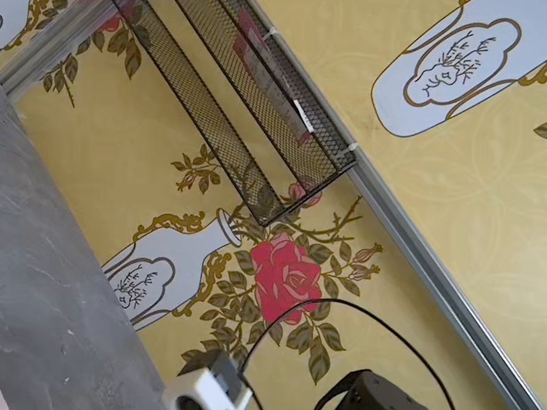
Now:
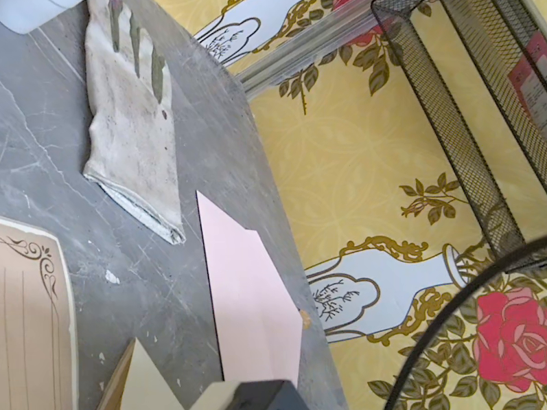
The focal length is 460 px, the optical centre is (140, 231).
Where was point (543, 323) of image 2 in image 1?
[300, 260]
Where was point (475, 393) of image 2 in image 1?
[265, 335]
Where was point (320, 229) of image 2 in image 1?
[111, 219]
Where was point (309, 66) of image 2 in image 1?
[68, 57]
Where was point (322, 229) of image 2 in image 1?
[113, 219]
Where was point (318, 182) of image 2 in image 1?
[99, 173]
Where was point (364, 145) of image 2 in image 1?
[133, 129]
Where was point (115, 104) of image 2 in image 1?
out of view
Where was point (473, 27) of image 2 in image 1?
[195, 6]
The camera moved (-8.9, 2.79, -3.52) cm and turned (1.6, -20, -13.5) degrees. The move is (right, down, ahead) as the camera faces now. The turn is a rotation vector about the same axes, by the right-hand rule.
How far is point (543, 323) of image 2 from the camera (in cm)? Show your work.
In image 1: (300, 260)
Lens distortion: small
With the camera's turn undone = (300, 260) rotated by (-1.6, 20, 13.5) degrees = (497, 347)
Shift in x = 497 − 543 = -46 px
Pixels from centre = 497 − 140 = 357 px
Depth = (focal length × move right − pixels from centre × move ahead) / shift = (460 × (-8.9) − 357 × (-3.52)) / (-46) = (-4094 − (-1256.64)) / (-46) = -2837.36 / (-46) = 61.7 cm
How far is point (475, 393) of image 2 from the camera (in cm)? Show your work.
In image 1: (265, 335)
Lens distortion: small, but non-square pixels can throw off triangulation
Estimated depth ≈ 64.8 cm
